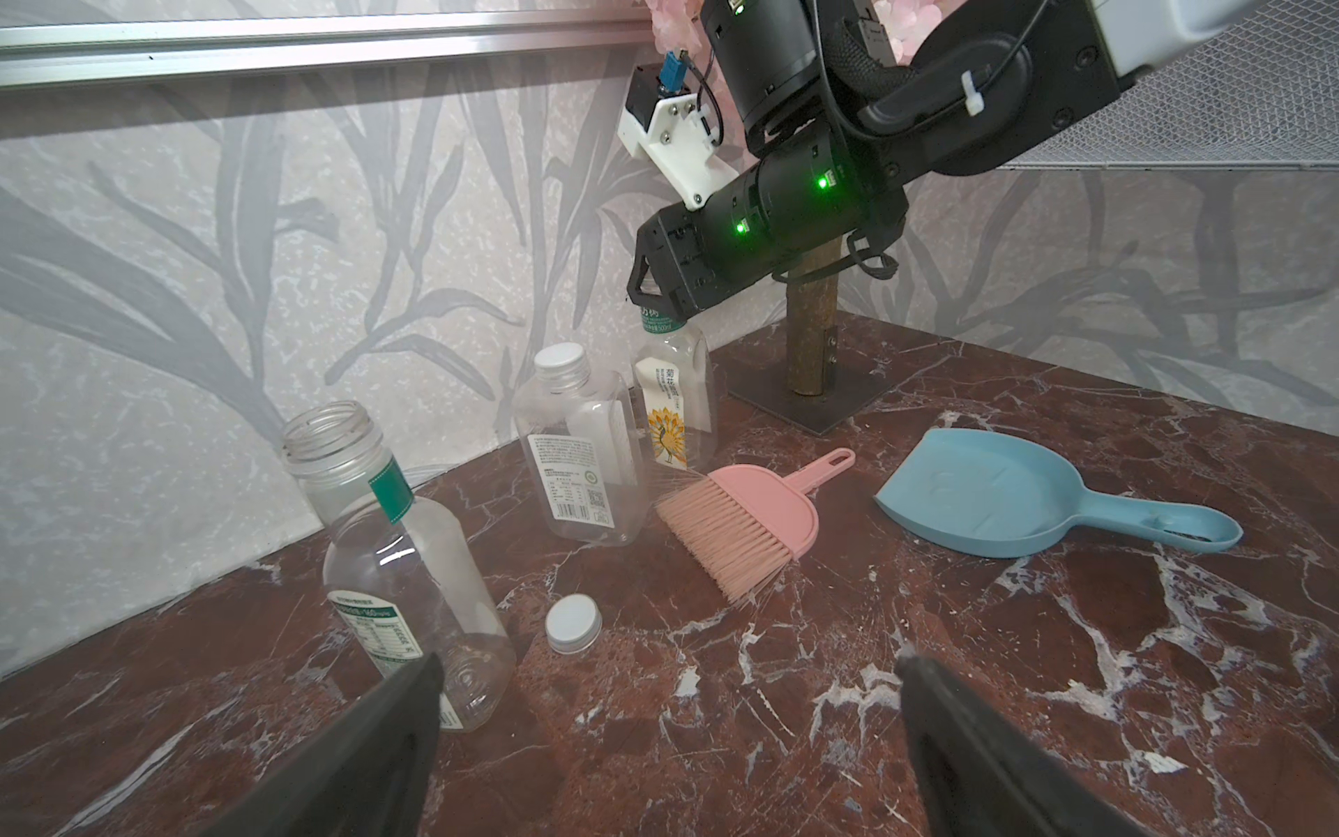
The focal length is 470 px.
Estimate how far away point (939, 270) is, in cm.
70.4
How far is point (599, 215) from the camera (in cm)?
60.2
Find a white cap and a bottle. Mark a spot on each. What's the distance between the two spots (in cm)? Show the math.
White cap: at (574, 620), depth ≈ 34.4 cm
Bottle: at (574, 408), depth ≈ 35.3 cm
Offset in the image plane ≈ 14.6 cm
Depth offset = 35.3 - 34.4 = 0.9 cm
Straight-line distance = sqrt(offset in the image plane^2 + depth offset^2) = sqrt(14.6^2 + 0.9^2) = 14.6 cm
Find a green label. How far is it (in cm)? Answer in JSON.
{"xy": [392, 492], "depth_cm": 24.1}
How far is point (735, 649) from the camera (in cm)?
32.1
